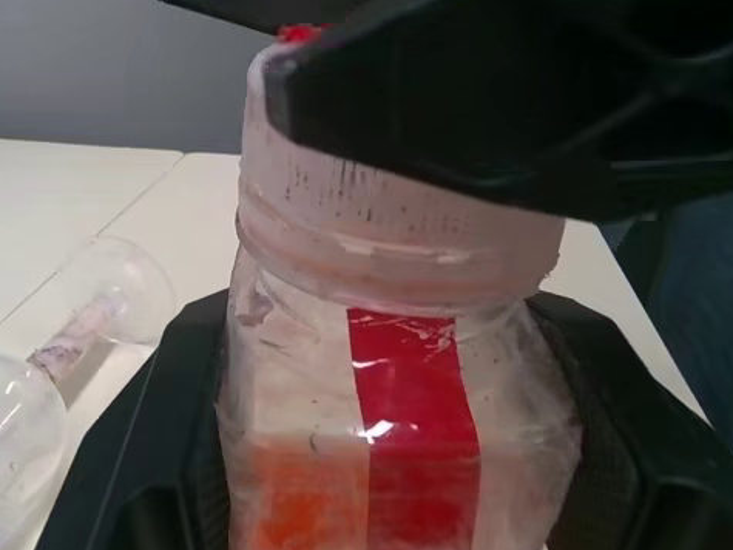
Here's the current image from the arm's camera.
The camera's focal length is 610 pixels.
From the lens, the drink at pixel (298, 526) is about 7 centimetres away.
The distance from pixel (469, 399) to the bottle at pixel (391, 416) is 1 centimetre.
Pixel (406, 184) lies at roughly 6 centimetres from the camera.
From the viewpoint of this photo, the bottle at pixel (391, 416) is 6 centimetres away.
